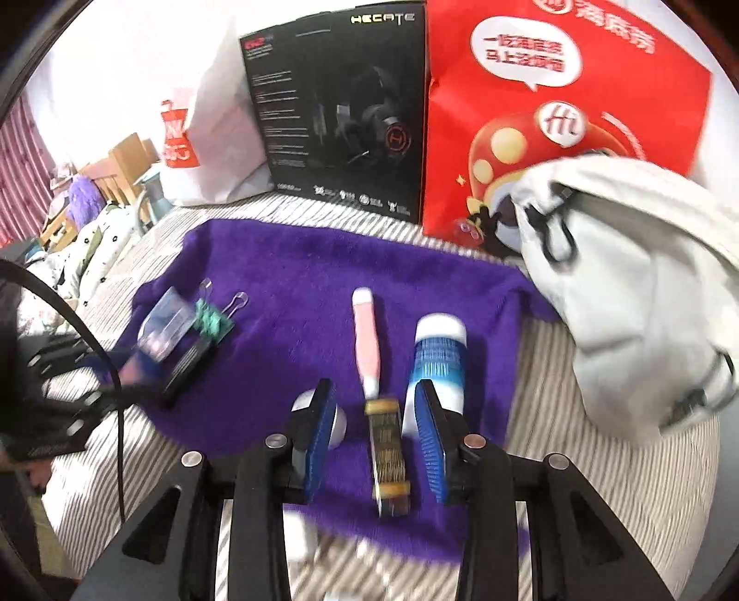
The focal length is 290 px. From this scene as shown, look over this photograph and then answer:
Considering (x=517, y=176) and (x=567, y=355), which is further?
(x=567, y=355)

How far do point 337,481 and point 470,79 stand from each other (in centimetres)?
28.9

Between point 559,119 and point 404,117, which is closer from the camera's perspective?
point 559,119

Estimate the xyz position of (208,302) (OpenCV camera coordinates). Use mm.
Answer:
(-167, -13, 251)

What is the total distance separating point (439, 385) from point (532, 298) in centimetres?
10.9

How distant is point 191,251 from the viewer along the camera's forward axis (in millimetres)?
260

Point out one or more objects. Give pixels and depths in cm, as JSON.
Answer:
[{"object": "black headset box", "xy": [342, 111], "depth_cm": 22.2}, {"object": "black-and-gold tube", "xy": [390, 456], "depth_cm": 16.0}]

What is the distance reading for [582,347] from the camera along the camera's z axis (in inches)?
5.55

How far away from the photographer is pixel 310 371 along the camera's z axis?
20.7 cm

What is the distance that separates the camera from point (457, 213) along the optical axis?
9.44 inches

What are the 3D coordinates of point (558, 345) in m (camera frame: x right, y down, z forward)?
(0.158, 0.027, 0.208)

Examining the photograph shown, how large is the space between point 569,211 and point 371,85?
0.19 m

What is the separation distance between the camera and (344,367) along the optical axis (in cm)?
20.7

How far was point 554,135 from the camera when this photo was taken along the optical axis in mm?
139

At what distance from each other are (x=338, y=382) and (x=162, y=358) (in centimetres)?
16.8

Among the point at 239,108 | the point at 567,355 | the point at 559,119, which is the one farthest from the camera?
the point at 239,108

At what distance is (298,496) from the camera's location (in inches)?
2.42

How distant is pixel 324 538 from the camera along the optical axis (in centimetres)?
14.1
